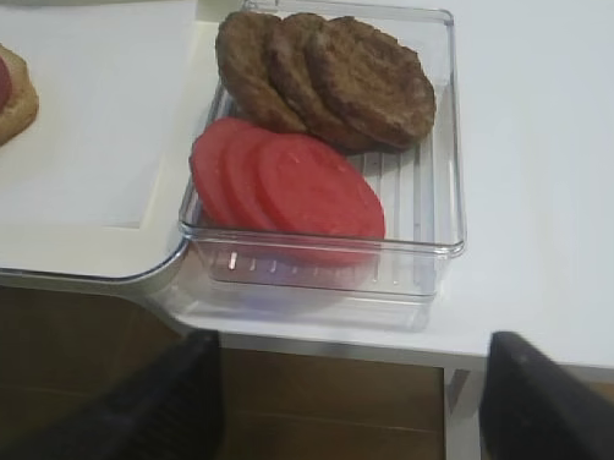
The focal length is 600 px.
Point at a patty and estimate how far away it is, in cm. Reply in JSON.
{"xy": [369, 77], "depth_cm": 35.2}
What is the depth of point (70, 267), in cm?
29.7
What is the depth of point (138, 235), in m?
0.322
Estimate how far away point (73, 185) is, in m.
0.342
